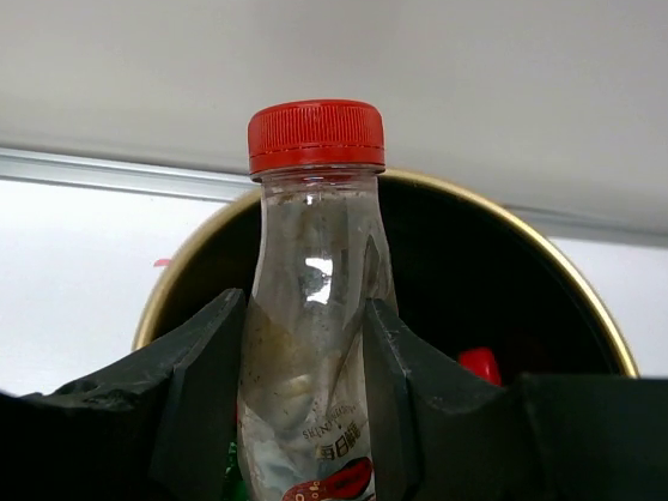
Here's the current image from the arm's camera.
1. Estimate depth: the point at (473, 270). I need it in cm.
28 cm.
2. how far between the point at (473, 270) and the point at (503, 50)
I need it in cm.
25 cm.
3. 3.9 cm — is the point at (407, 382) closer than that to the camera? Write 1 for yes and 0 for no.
0
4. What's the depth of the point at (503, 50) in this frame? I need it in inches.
17 in.
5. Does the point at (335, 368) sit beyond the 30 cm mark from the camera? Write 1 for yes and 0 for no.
0
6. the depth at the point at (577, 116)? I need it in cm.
49 cm.
